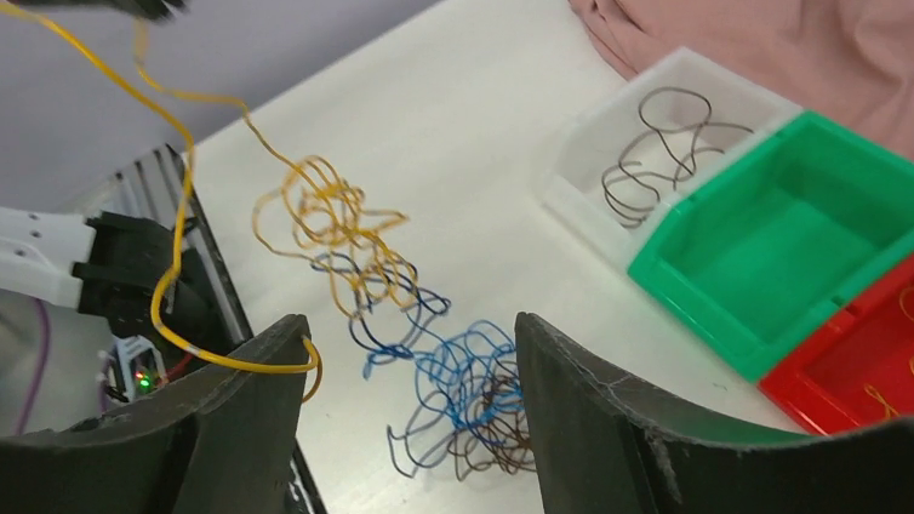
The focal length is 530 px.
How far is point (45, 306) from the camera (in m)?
0.617
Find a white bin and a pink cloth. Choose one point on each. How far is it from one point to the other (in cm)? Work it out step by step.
White bin: at (626, 204), depth ≈ 49.0 cm
Pink cloth: at (818, 32), depth ≈ 51.3 cm
Gap across the image ≈ 26.6 cm
Depth gap = 51.3 − 49.0 = 2.3 cm
Distance = √(gap across the image² + depth gap²) = √(26.6² + 2.3²) = 26.7 cm
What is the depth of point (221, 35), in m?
0.667
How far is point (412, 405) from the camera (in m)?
0.443
